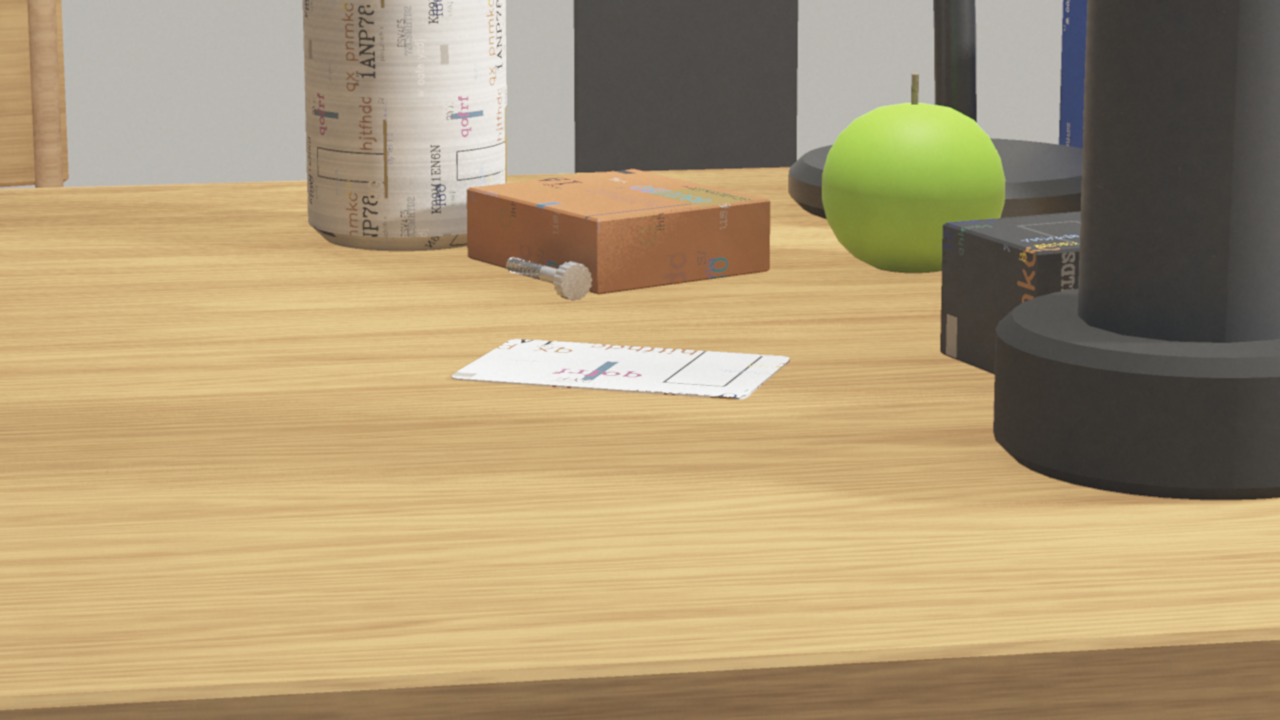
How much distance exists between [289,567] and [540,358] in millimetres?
216

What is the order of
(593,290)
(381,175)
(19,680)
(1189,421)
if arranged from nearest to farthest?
(19,680) → (1189,421) → (593,290) → (381,175)

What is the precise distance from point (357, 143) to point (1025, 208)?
239mm

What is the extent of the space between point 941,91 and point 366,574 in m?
0.51

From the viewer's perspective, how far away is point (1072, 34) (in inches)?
47.49

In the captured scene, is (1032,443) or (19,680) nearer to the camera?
(19,680)

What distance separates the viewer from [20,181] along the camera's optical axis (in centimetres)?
298.5

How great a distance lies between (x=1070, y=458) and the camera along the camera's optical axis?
733 mm

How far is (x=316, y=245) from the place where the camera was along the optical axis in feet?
3.47

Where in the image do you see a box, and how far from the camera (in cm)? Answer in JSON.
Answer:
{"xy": [621, 228], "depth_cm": 97.1}

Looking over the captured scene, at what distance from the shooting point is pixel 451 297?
96.7 cm

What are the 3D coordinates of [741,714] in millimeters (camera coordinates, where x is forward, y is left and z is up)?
(608, -20, -71)

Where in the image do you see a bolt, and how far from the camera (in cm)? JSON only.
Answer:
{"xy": [562, 278], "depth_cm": 95.7}

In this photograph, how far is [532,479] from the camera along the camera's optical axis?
2.440 feet

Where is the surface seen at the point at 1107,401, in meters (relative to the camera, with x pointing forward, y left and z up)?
(0.723, -0.112, -0.010)

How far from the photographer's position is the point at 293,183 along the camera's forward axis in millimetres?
1192

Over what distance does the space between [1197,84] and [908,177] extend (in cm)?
25.8

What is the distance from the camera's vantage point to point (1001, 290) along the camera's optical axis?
2.781 ft

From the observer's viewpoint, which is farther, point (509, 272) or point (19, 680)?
point (509, 272)
